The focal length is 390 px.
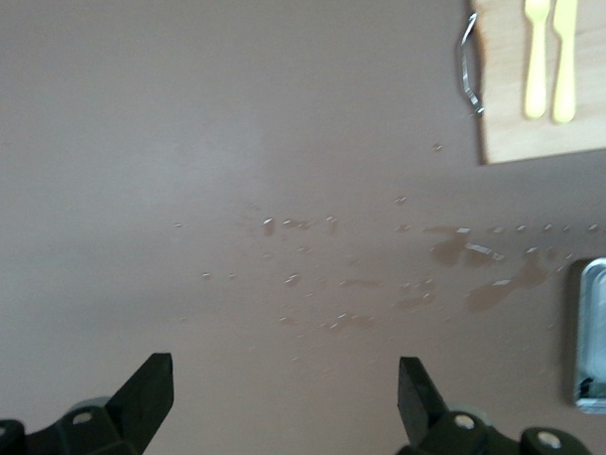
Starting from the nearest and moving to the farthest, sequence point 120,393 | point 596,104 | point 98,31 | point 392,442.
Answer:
1. point 120,393
2. point 596,104
3. point 98,31
4. point 392,442

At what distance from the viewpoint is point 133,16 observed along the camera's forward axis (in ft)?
1.623

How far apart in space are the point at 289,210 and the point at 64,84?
34.4 cm

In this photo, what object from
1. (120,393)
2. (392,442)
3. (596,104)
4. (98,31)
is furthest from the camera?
(392,442)

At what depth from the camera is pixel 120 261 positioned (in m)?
0.550

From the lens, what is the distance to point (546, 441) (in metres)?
0.092

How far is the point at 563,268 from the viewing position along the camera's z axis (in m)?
0.482

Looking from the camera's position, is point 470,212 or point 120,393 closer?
point 120,393

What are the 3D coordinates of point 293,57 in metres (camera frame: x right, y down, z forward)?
(-0.012, -0.212, 0.480)

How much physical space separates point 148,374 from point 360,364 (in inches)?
17.61

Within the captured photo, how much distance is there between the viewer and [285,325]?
21.15 inches

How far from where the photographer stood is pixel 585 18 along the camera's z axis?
423mm

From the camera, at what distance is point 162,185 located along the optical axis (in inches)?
20.68

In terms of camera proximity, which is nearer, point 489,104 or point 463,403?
point 489,104

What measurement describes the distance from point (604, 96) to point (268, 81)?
39.6cm

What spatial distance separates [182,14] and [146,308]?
399mm

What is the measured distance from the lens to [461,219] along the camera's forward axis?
0.487 metres

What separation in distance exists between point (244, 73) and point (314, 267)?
10.52 inches

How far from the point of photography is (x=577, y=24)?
42.5 cm

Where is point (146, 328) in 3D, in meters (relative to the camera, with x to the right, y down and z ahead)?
(-0.229, 0.147, 0.562)

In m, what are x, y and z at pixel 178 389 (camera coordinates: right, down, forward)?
(-0.187, 0.243, 0.573)

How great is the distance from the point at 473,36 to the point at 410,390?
0.456 m

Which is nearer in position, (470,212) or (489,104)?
(489,104)
